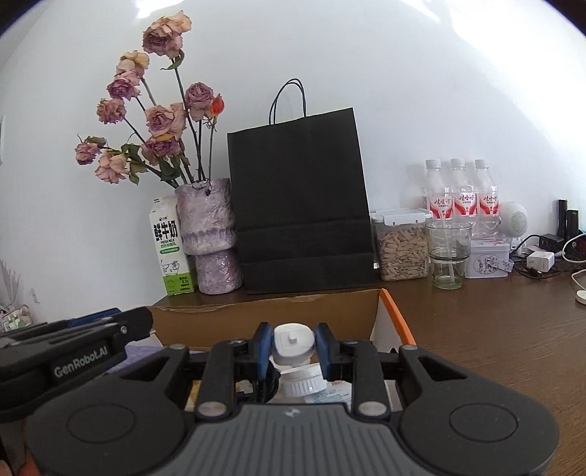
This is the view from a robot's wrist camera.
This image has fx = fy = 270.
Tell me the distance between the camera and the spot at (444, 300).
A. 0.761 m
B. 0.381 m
B.
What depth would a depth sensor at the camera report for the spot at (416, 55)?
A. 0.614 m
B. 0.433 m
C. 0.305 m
B.
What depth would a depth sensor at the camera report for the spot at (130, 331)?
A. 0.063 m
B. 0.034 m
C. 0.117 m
C.
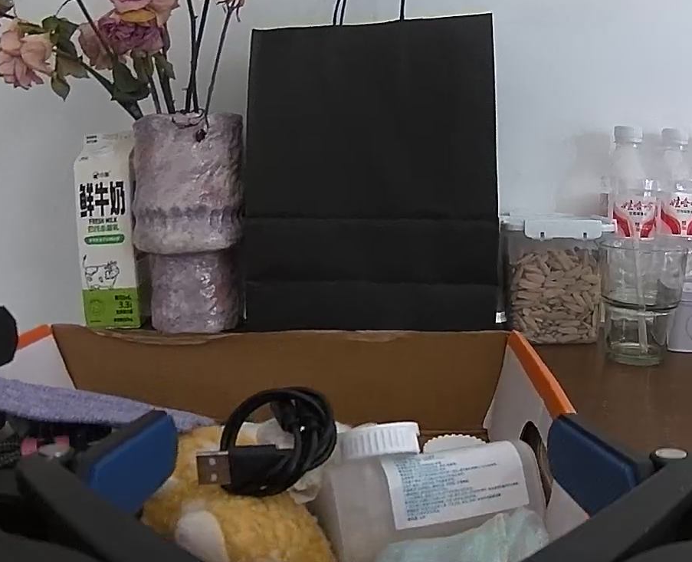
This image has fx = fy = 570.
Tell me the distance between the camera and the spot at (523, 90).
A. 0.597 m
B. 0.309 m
A.
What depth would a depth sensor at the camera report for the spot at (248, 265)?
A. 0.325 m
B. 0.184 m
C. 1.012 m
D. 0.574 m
D.
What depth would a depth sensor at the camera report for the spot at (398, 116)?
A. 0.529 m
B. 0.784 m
A.
